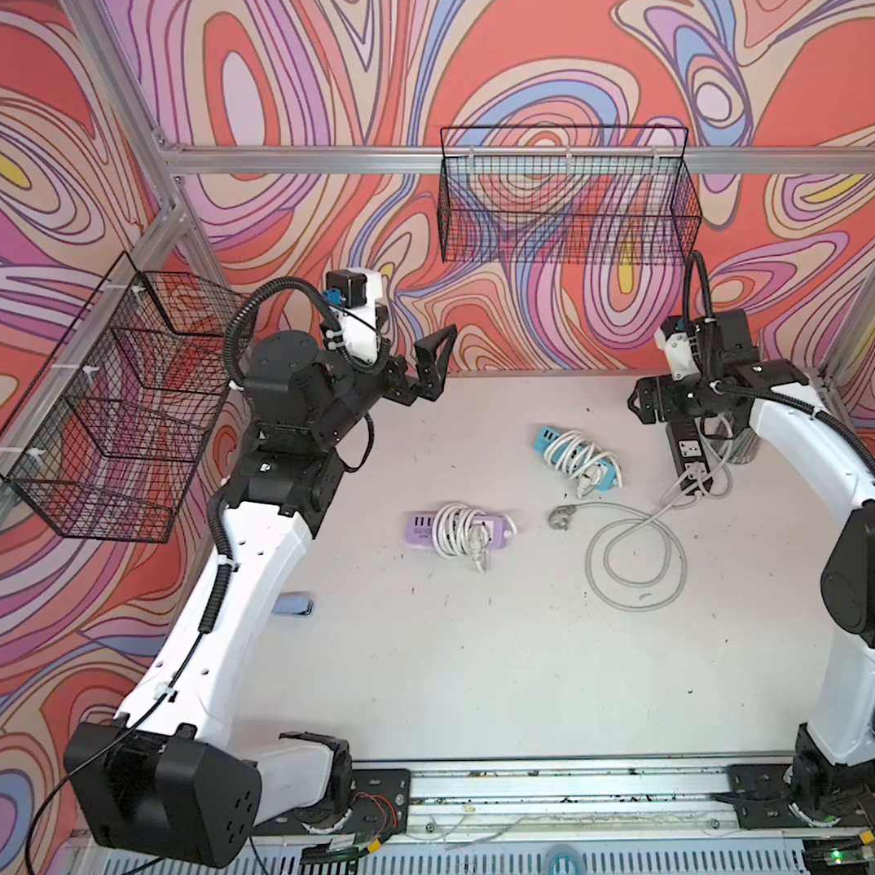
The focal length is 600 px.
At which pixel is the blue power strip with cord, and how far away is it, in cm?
(592, 470), 99.6 cm
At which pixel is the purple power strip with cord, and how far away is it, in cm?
(455, 529), 92.5 cm
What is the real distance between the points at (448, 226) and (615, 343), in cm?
44.2
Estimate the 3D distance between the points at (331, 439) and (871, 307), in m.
1.026
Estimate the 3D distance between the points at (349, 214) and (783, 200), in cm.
72.4
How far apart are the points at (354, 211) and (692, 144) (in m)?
0.551
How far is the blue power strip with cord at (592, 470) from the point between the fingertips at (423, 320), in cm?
43.2
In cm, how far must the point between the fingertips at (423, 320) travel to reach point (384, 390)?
11.0
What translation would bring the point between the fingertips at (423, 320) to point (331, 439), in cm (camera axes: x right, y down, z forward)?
-7.0, 13.5, -11.2
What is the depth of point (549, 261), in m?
1.090
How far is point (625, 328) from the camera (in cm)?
119.2
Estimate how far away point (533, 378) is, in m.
1.253
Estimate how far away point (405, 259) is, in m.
1.063
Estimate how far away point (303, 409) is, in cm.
52.2
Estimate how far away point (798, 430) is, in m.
0.605
